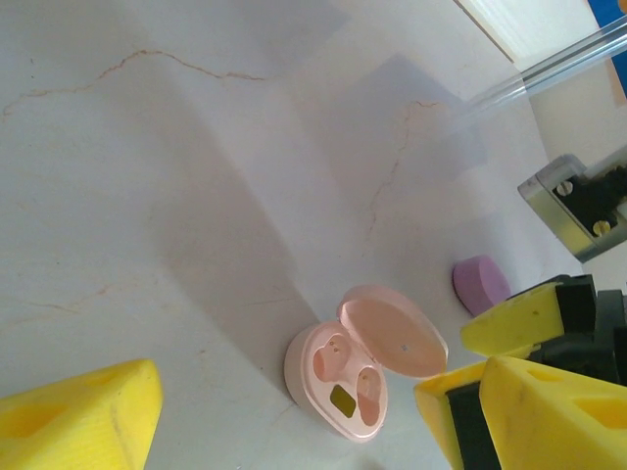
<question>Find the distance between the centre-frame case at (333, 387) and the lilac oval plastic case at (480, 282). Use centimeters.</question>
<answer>about 16.7 centimeters</answer>
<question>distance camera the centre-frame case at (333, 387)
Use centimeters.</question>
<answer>about 16.6 centimeters</answer>
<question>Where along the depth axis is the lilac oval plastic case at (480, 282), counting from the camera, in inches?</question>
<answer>about 11.2 inches</answer>
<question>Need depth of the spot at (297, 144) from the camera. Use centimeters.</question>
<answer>about 22.0 centimeters</answer>
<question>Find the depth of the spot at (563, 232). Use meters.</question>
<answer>about 0.153 meters</answer>
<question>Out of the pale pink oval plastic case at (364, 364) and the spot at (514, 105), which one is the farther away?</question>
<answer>the spot at (514, 105)</answer>
